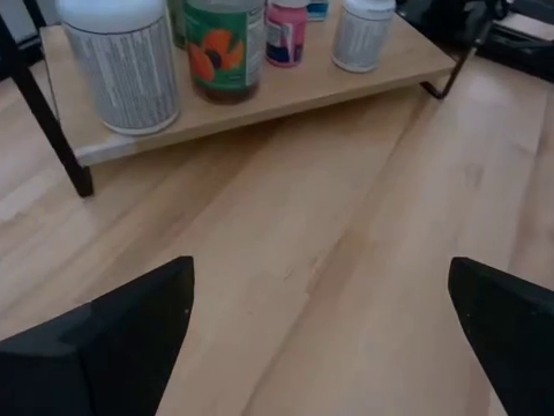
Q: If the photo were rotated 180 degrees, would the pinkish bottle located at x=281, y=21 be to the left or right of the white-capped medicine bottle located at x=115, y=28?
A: left
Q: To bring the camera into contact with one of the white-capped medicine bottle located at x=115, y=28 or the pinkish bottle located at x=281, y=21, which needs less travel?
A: the white-capped medicine bottle
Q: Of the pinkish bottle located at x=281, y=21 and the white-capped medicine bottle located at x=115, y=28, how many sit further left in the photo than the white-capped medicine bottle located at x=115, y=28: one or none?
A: none
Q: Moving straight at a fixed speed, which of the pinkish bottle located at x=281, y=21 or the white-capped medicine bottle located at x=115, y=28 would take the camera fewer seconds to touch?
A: the white-capped medicine bottle
